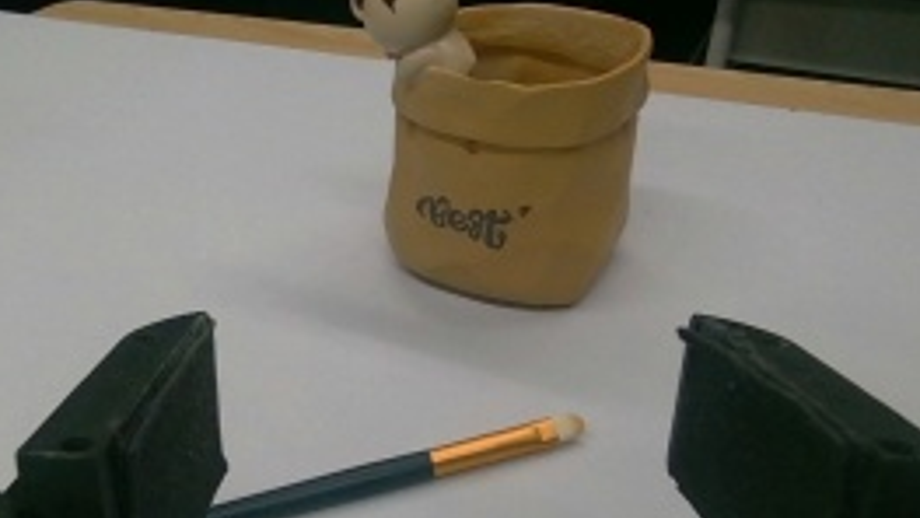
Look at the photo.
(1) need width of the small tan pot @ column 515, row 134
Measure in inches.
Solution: 2.9 in
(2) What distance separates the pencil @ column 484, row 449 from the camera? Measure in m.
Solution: 0.203 m
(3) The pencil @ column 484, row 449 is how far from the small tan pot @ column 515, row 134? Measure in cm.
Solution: 8.9 cm
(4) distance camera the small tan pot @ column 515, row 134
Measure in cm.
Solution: 21.5 cm
